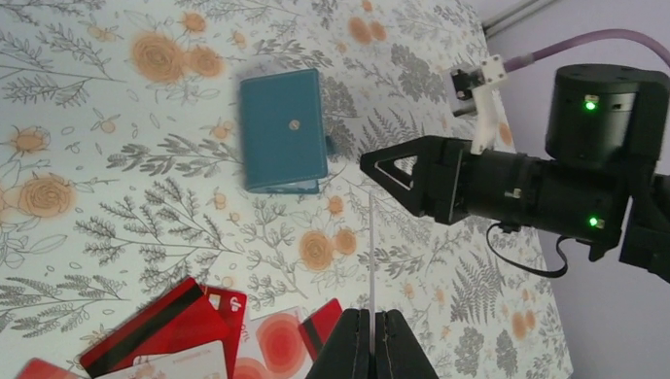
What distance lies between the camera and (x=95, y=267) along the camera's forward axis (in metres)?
0.294

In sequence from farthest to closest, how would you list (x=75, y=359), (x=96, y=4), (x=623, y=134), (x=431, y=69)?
(x=431, y=69)
(x=96, y=4)
(x=75, y=359)
(x=623, y=134)

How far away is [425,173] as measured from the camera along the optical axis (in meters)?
0.333

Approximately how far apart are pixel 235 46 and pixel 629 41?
0.666 meters

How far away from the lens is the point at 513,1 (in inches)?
31.55

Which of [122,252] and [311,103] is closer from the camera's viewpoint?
[122,252]

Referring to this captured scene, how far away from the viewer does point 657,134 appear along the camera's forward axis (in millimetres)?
240

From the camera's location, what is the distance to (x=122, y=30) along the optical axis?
0.346 meters

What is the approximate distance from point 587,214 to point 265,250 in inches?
10.19

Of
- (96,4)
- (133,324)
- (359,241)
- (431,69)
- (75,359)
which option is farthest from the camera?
(431,69)

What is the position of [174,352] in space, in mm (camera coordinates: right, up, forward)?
(-113, -115, 308)

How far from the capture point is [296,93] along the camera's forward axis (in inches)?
14.72

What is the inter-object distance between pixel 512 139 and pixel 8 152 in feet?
2.424

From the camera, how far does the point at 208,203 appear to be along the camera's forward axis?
0.356 meters

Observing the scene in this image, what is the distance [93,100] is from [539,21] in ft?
2.613

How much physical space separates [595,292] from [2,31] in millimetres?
851

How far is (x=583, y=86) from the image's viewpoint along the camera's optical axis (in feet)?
0.812

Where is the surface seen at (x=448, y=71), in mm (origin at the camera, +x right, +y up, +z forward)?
(92, 96, 332)

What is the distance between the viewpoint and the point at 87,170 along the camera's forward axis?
30.5 cm

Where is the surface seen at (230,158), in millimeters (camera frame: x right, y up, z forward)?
(-91, 27, 379)

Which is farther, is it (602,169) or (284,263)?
(284,263)

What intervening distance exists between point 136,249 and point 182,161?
3.06 inches

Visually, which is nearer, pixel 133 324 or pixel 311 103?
pixel 133 324
